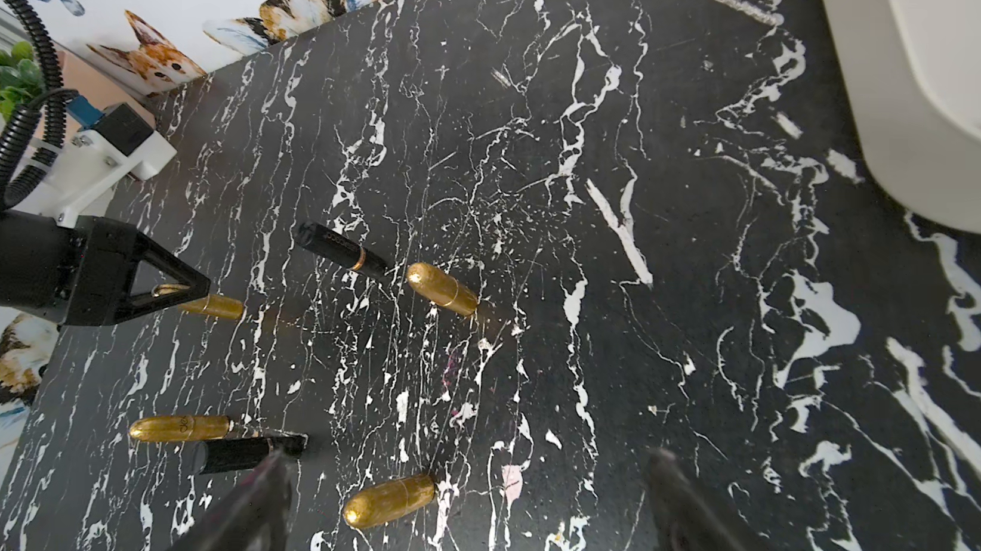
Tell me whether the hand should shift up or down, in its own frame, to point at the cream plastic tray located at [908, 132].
Up.
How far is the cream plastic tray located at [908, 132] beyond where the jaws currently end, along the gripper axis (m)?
Approximately 0.108 m.
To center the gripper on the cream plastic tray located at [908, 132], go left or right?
Right.
